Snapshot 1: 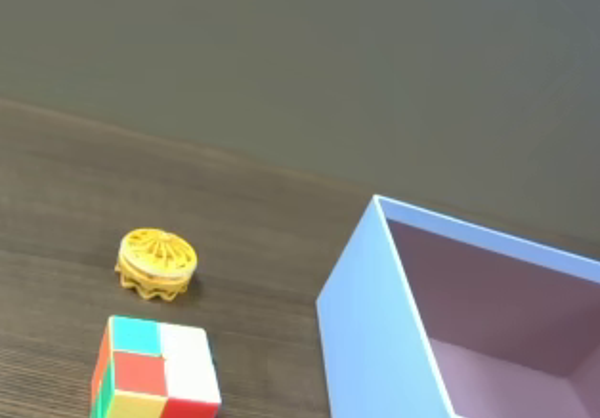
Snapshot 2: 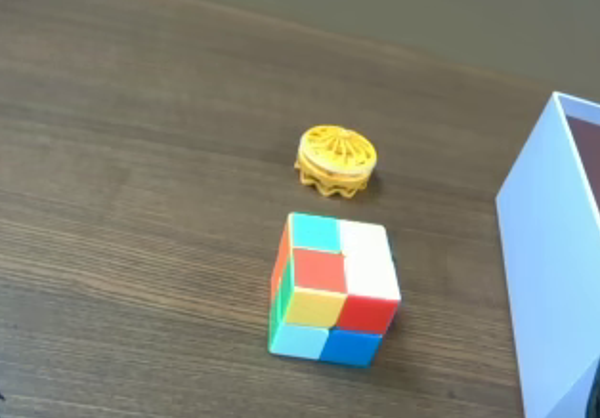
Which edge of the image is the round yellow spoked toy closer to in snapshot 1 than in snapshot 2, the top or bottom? bottom
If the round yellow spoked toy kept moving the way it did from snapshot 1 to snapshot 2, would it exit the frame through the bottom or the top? the top
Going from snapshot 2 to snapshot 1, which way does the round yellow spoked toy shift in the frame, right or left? left
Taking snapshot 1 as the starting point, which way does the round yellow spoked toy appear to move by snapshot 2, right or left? right
